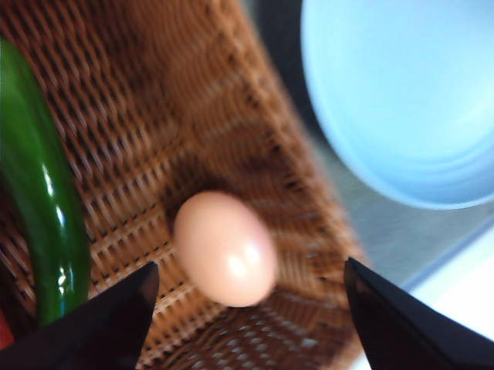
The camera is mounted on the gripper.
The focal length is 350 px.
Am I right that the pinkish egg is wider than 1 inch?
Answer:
yes
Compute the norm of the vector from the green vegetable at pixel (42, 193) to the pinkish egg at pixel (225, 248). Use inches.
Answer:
~3.1 inches
